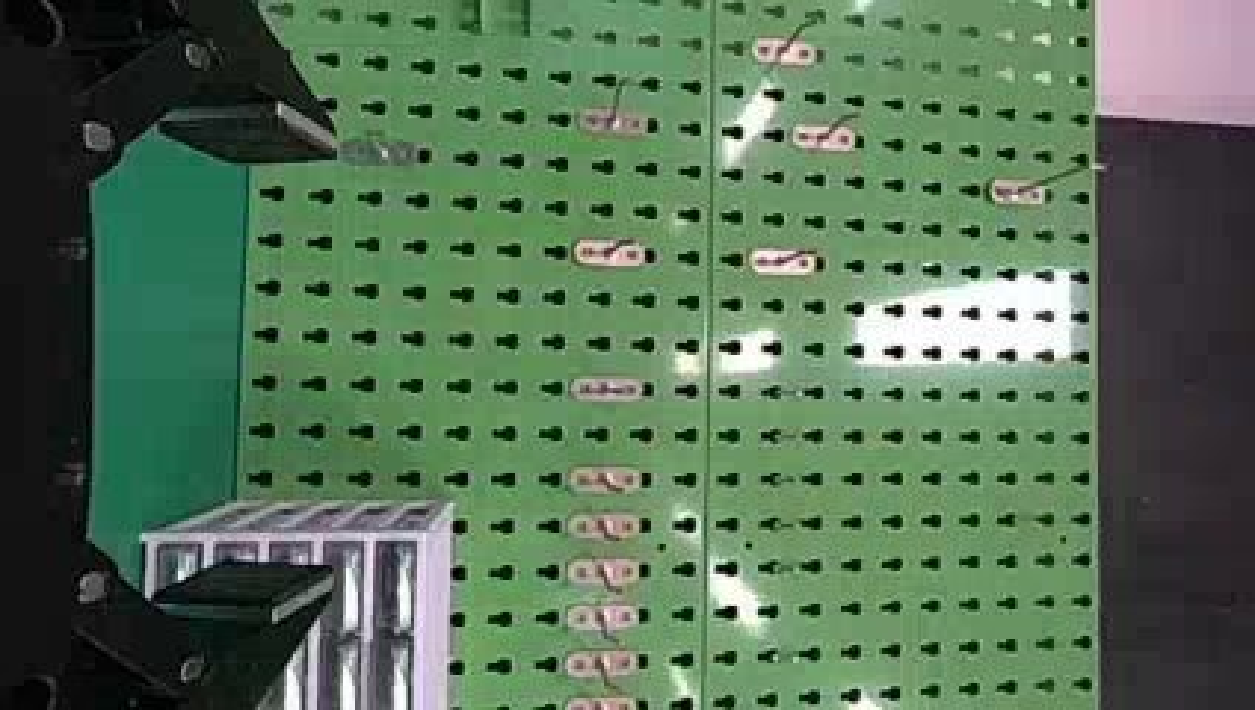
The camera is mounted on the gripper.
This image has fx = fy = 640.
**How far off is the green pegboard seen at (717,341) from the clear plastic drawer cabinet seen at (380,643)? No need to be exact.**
approx. 44cm

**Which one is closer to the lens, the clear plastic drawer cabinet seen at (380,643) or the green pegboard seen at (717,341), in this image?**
the clear plastic drawer cabinet

